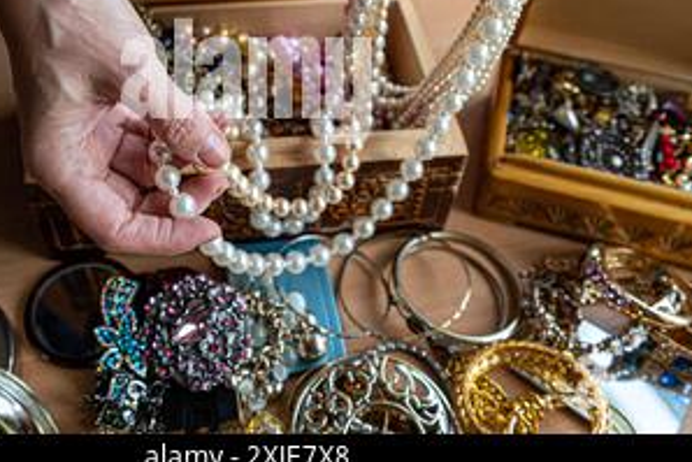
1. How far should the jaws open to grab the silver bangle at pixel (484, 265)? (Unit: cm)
6.8 centimetres
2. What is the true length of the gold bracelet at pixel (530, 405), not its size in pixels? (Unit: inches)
2.7 inches
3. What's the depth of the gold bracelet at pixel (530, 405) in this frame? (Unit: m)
0.535 metres
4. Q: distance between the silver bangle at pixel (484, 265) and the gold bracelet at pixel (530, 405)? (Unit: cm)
7.9 centimetres
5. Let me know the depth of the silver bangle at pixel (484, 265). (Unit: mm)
589 millimetres
